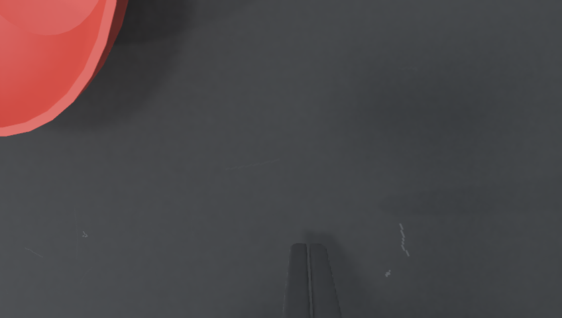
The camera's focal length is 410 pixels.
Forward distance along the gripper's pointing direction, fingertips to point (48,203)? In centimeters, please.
5 cm.
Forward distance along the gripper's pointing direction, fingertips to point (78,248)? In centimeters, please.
4 cm.
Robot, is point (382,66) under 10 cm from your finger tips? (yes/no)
Yes.
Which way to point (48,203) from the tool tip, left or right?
Left.
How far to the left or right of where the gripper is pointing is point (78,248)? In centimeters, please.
Left: 11 cm.
